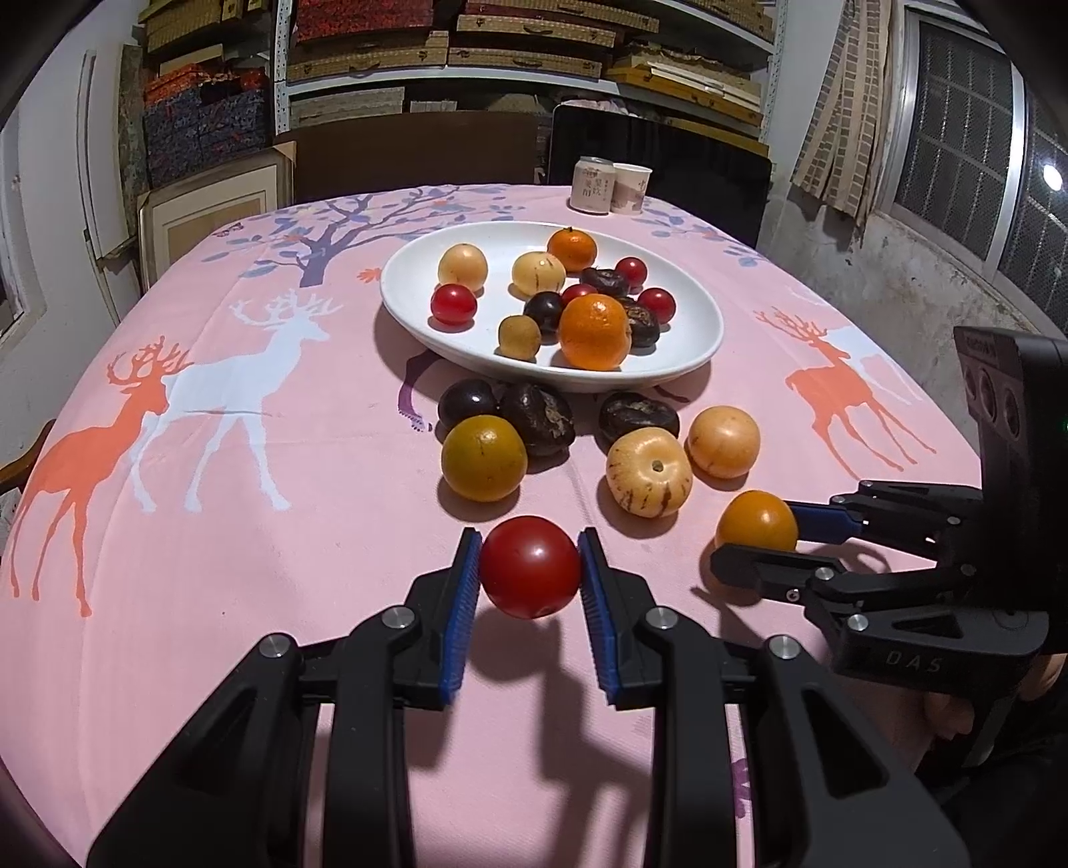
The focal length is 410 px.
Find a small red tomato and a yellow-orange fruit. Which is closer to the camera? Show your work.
Small red tomato: at (531, 568), depth ~ 10.4 cm
Yellow-orange fruit: at (484, 458), depth ~ 16.5 cm
Compare the depths: 10.4 < 16.5
Answer: small red tomato
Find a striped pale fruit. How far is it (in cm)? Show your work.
Location: (649, 473)
Endpoints: (635, 430), (662, 516)
Size in pixels = sqrt((662 - 635)**2 + (516 - 430)**2) = 90 px
Physical size ~ 4.0 cm
Distance from the camera = focal length * physical size / size in pixels = 410 * 4.0 / 90 = 18.2 cm
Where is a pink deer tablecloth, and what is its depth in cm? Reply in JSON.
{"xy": [268, 535], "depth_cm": 15.2}
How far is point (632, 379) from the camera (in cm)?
20.7
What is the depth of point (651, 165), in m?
1.202
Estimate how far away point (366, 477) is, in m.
0.185
